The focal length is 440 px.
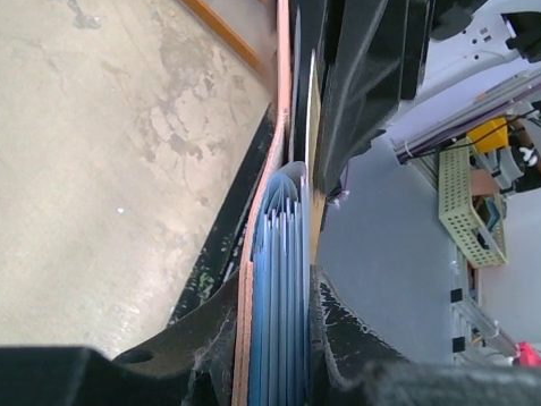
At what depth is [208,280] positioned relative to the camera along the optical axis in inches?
19.55

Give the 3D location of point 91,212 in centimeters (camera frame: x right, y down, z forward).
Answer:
(-16.9, 0.9, 43.2)

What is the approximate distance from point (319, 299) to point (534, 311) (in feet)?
11.05

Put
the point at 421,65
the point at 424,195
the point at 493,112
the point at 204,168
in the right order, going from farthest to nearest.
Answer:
the point at 424,195, the point at 493,112, the point at 204,168, the point at 421,65

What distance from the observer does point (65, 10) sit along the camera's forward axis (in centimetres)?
50.1

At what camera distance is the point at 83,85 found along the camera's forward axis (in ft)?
1.58

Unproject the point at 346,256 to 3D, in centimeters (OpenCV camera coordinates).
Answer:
(12.1, 8.5, 69.2)

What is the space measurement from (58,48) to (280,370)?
1.595ft

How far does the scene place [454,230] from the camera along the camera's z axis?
1.01m

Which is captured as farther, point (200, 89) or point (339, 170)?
point (200, 89)

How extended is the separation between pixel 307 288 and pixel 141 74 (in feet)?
1.64

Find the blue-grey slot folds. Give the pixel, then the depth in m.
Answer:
(278, 299), 0.099 m

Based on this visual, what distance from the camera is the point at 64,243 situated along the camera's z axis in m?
0.40

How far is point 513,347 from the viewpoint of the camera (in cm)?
98.2

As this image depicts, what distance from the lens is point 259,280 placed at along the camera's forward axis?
10.0cm

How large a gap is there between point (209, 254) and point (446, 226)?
2.278 ft

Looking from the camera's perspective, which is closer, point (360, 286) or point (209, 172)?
point (209, 172)

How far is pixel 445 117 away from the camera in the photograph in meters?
0.92
